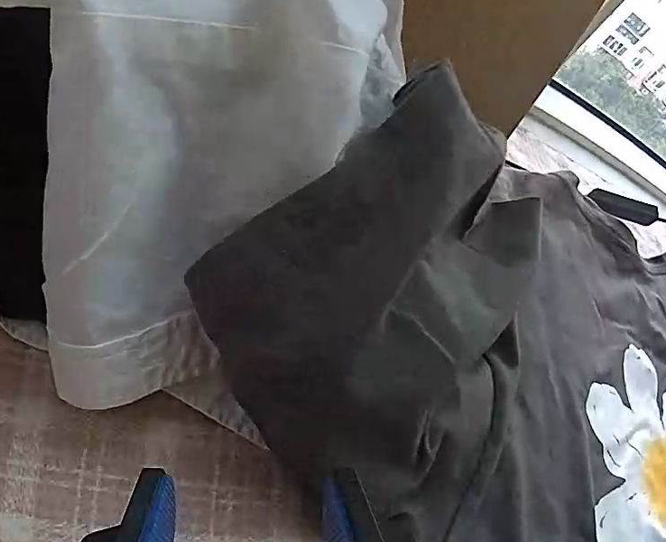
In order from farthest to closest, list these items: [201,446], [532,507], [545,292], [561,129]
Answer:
[561,129] → [545,292] → [532,507] → [201,446]

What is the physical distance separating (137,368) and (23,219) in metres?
0.054

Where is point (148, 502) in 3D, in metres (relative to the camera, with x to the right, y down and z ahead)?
(-0.033, 0.042, 0.091)

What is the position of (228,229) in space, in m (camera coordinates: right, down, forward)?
(-0.028, -0.011, 0.148)

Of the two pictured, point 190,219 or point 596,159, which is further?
point 596,159

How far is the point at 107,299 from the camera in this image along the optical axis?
0.442 feet

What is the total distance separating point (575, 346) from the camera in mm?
300

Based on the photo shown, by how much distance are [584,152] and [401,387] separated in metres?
0.397

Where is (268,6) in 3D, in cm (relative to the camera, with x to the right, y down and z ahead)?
(-1.4, -6.8, 13.0)

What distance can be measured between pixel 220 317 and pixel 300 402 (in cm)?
3.3

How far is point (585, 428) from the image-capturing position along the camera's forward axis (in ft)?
0.893

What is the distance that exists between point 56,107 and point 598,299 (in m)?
0.335

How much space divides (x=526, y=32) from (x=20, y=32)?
23.2 cm

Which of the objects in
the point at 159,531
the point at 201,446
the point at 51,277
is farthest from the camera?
the point at 201,446

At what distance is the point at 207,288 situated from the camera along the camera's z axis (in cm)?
14.5

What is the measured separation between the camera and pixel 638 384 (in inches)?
12.65

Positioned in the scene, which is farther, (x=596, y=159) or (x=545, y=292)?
(x=596, y=159)

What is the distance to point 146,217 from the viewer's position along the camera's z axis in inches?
5.18

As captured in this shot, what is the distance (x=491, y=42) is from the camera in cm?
25.5

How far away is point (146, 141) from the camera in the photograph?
123 millimetres

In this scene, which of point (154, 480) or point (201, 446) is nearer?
point (154, 480)

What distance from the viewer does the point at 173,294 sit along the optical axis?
148 mm

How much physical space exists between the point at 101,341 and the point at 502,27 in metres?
0.231
